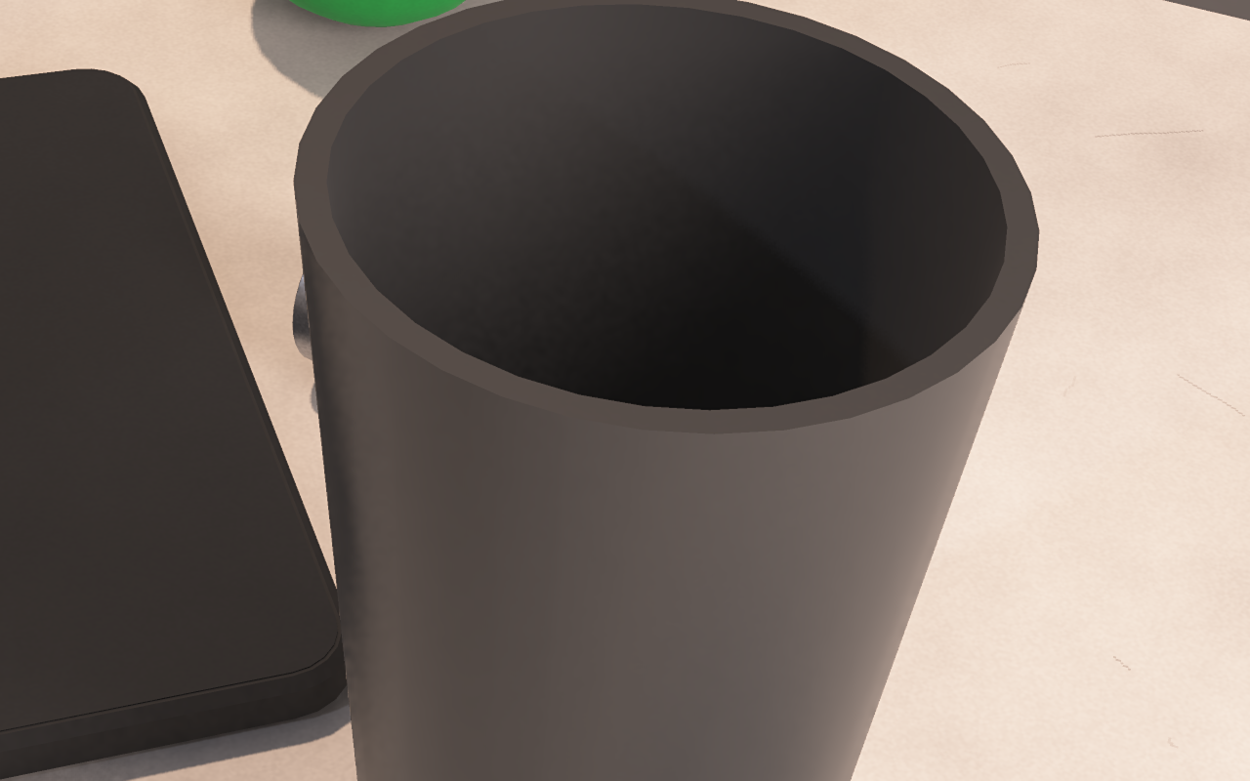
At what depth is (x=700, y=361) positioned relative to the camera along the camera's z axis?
0.936ft

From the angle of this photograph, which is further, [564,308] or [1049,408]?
[1049,408]

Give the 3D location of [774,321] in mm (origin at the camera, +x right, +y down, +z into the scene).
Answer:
(16, -7, 279)

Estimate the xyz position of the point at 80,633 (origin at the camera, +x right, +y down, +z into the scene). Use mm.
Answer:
(-70, 31, 333)

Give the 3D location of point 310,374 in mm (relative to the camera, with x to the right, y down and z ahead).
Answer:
(-48, -2, 388)

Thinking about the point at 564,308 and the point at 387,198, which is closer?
the point at 387,198

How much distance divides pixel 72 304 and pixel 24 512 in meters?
0.04

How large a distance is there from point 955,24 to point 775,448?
0.921 feet

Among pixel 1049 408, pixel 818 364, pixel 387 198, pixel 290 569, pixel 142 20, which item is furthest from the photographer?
pixel 142 20

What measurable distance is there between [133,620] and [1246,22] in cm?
26.0

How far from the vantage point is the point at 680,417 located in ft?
0.70

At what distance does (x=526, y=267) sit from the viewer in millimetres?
276

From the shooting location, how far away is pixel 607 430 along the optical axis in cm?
21.2

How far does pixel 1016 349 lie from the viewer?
40.8 centimetres

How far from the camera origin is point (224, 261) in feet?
1.34

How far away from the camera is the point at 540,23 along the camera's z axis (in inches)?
10.23

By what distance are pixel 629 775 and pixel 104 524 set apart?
0.414ft

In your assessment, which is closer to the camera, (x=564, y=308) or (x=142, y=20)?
(x=564, y=308)

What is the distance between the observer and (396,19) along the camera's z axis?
0.45 metres

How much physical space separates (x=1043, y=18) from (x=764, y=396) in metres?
0.22

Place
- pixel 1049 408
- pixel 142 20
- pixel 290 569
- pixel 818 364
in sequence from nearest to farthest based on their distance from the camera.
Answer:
1. pixel 818 364
2. pixel 290 569
3. pixel 1049 408
4. pixel 142 20

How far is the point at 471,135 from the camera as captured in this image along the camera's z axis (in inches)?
10.34

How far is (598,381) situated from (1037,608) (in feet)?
0.34
